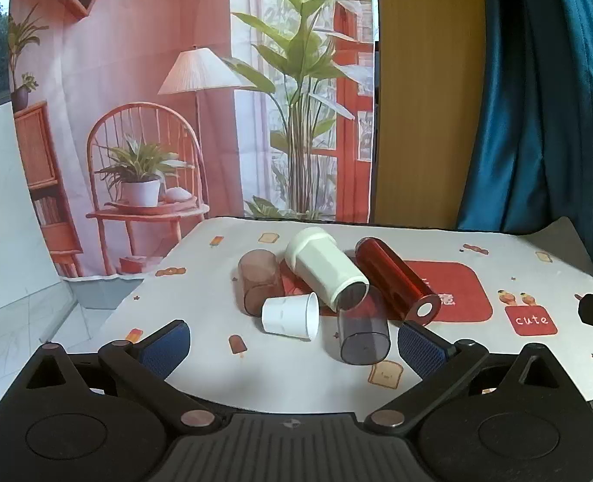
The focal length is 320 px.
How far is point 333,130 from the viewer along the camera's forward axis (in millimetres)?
863

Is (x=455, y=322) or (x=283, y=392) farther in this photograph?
(x=455, y=322)

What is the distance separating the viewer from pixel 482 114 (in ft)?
1.90

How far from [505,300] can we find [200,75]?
0.90m

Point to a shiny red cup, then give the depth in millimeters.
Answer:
[397, 285], 466 millimeters

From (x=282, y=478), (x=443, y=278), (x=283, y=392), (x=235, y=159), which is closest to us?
(x=282, y=478)

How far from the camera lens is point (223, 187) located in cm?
94.7

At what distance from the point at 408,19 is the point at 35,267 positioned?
1754 millimetres

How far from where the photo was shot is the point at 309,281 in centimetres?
49.6

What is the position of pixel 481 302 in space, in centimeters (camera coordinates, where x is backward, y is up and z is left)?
(-48.2, -10.4, -31.7)

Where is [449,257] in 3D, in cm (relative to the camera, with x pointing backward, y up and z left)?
(-61.4, -3.2, -31.6)

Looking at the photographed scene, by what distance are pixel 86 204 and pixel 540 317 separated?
1286 mm

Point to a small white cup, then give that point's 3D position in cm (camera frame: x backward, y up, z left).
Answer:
(291, 314), at (-41.2, -9.5, 0.7)

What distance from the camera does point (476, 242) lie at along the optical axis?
2.179 feet

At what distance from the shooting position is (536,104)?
0.49 meters

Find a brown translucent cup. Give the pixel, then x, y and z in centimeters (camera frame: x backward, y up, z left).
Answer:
[259,281], at (-46.5, -5.8, 5.3)

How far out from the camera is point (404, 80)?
0.72m

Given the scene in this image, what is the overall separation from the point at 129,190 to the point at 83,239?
0.995 ft

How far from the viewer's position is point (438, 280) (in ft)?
1.79

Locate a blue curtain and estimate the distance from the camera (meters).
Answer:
[549, 95], 0.452 meters

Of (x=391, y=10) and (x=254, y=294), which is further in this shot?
(x=391, y=10)

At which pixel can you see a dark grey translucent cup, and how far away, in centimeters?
(363, 335), 38.1 centimeters

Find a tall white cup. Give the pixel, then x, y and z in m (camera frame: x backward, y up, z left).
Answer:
[326, 274], at (-0.467, -0.049, -0.044)
